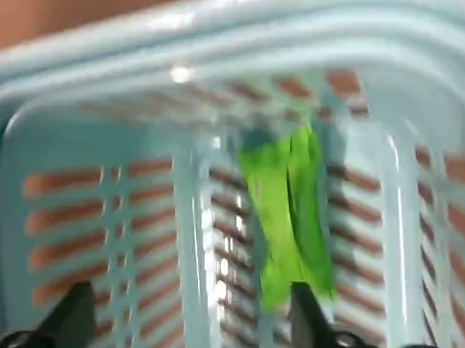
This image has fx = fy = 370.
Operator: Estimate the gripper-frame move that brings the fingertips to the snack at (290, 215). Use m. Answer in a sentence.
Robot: Using the gripper's own axes, the move from the fingertips to the snack at (290, 215) is 0.056 m right, 0.010 m up and 0.081 m forward.
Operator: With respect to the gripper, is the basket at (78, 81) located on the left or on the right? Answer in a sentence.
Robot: Relative to the end effector, the basket at (78, 81) falls on the left.
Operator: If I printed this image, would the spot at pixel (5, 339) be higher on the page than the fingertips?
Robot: No.
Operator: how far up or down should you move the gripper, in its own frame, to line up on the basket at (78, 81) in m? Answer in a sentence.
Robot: The gripper's vertical error to the basket at (78, 81), expressed in its own frame, is 0.085 m up.
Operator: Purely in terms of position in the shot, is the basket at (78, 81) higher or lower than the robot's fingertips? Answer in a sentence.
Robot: In the shot, the basket at (78, 81) appears higher than the robot's fingertips.
